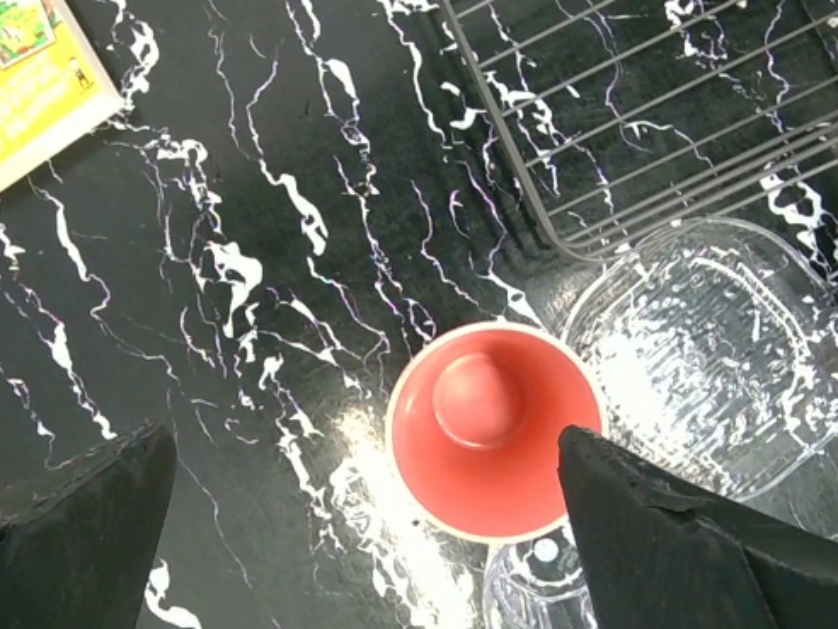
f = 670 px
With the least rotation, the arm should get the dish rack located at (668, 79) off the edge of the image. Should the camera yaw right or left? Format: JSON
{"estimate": "left"}
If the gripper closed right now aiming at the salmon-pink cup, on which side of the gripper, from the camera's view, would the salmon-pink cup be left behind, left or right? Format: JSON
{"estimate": "right"}
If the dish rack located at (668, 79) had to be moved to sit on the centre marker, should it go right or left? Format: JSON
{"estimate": "left"}
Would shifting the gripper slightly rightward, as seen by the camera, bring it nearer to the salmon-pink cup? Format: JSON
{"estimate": "yes"}
